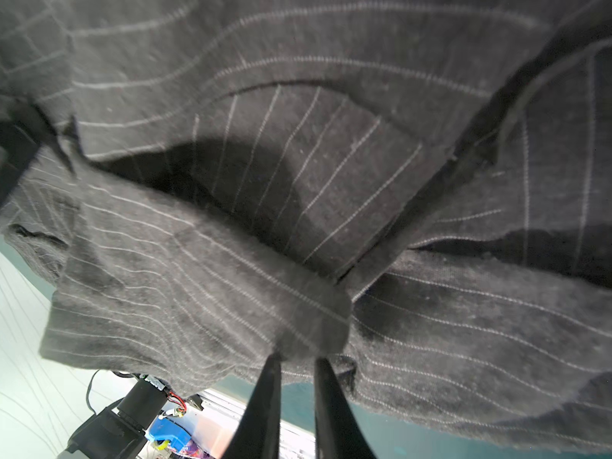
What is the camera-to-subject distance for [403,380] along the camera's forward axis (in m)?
0.109

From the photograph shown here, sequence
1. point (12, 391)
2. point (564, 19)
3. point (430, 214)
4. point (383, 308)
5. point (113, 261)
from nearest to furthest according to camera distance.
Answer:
1. point (564, 19)
2. point (430, 214)
3. point (383, 308)
4. point (113, 261)
5. point (12, 391)

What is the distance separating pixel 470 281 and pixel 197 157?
4.12 inches

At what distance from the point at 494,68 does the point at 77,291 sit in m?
0.214

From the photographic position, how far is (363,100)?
0.227ft

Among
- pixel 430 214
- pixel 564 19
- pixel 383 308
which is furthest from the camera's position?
pixel 383 308

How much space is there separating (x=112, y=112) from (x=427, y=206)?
10.6cm

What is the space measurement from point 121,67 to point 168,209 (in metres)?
0.044

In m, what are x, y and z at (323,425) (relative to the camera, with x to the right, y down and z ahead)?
(0.004, 0.047, 0.067)

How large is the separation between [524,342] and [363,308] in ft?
0.164

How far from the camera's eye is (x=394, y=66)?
0.063m

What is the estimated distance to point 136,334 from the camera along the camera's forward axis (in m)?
0.171

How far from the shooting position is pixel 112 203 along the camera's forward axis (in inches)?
4.04

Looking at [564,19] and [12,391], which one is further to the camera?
[12,391]

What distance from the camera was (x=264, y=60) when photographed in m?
0.070

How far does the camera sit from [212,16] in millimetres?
64

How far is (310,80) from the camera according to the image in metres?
0.070

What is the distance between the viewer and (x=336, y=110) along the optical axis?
0.234ft

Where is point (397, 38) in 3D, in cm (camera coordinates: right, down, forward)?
(2.1, -4.1, 6.0)

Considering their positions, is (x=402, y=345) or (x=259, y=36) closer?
(x=259, y=36)

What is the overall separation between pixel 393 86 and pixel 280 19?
3.3 centimetres

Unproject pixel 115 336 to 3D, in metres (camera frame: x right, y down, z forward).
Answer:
(-0.134, 0.070, 0.173)

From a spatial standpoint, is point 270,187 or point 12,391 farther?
point 12,391
